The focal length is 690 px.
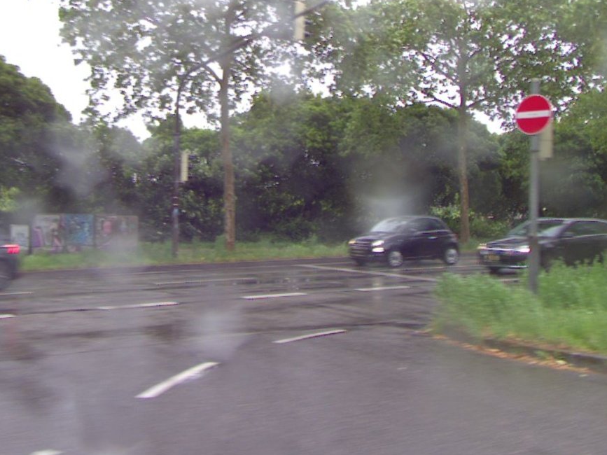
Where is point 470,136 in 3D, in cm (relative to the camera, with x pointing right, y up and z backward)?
(807, 439, -3612)

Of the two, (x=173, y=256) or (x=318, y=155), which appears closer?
(x=173, y=256)

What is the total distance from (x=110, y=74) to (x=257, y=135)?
919 centimetres

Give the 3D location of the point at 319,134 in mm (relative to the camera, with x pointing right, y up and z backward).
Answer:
(616, 3992, -31244)

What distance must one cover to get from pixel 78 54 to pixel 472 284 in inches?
535

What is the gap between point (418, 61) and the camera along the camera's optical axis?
31240 millimetres

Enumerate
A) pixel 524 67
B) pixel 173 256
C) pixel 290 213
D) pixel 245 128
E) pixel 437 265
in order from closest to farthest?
1. pixel 437 265
2. pixel 173 256
3. pixel 524 67
4. pixel 245 128
5. pixel 290 213

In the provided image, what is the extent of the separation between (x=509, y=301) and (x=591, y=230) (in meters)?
2.63

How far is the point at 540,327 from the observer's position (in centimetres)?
859

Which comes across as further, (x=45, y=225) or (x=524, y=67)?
(x=524, y=67)

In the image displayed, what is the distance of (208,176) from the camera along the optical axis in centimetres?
2887

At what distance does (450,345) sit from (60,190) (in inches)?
766

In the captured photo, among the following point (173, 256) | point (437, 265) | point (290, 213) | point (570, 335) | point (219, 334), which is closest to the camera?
point (570, 335)

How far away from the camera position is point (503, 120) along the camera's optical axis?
11.6m

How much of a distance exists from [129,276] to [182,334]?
35.7 feet

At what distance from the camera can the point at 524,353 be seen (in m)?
8.08

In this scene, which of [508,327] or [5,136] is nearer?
[508,327]

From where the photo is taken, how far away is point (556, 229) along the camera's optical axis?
11.4m

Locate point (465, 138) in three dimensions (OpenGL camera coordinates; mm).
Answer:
(7916, 4318, -36447)

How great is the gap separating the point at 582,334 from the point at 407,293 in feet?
18.1

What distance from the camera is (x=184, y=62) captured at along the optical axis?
21.7 meters

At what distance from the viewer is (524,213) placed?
165 feet

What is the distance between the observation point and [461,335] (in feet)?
30.0
